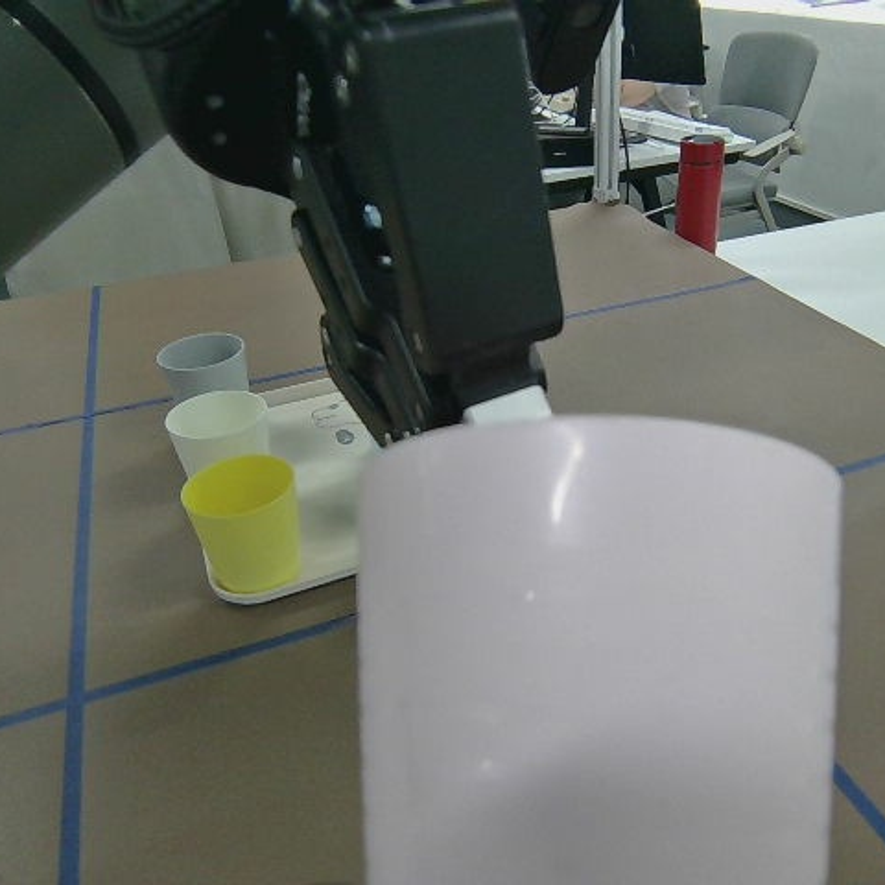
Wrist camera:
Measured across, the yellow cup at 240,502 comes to 3 in.
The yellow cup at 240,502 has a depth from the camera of 25 in.
